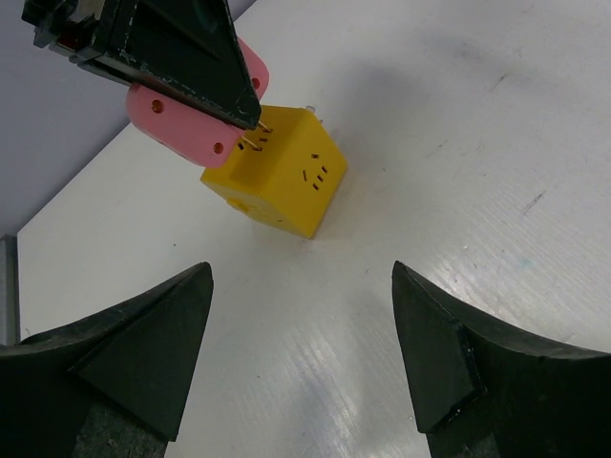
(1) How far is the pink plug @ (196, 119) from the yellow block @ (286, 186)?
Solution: 6.0 centimeters
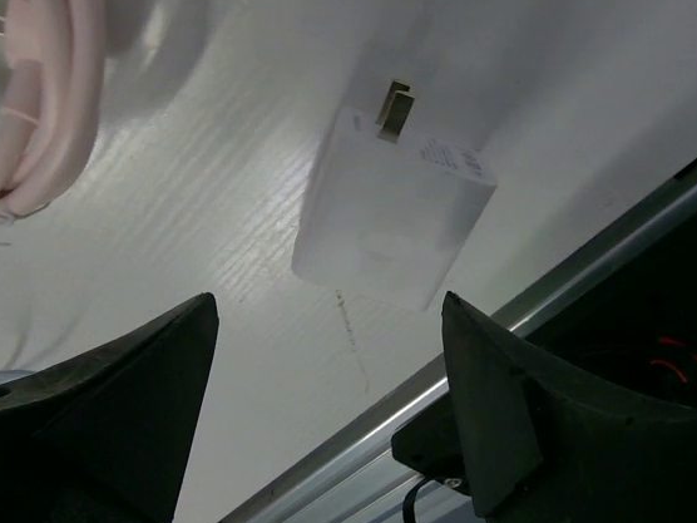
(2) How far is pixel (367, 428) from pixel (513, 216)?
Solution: 14.3 centimeters
